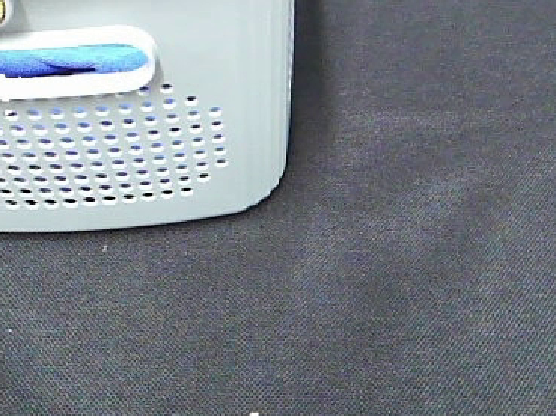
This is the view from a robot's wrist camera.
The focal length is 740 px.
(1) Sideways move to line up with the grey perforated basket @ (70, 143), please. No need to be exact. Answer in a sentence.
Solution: The left/right displacement of the grey perforated basket @ (70, 143) relative to the tool tip is 0.10 m left.
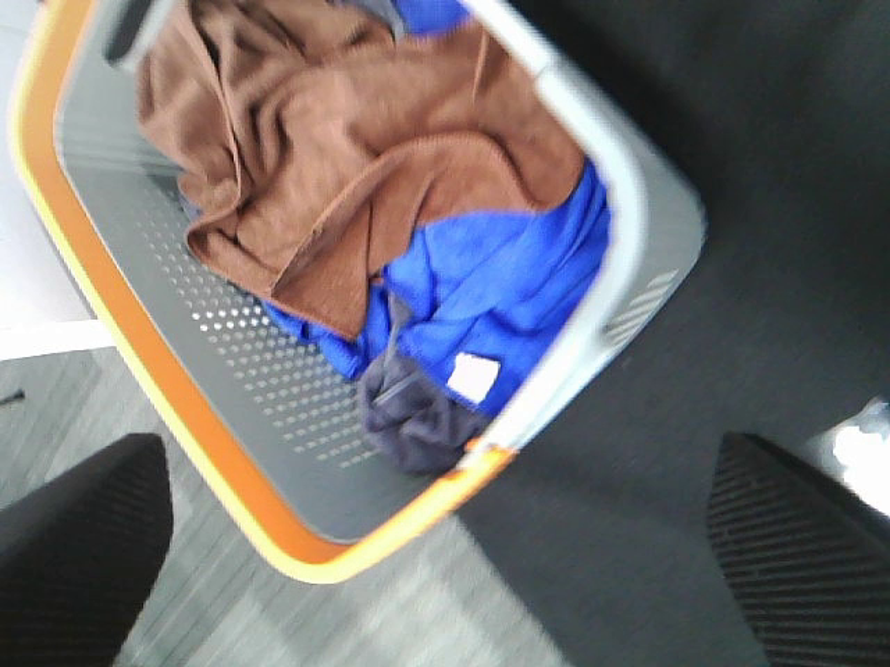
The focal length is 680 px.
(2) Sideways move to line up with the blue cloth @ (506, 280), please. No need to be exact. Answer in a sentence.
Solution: The left/right displacement of the blue cloth @ (506, 280) relative to the tool tip is 0.04 m right.
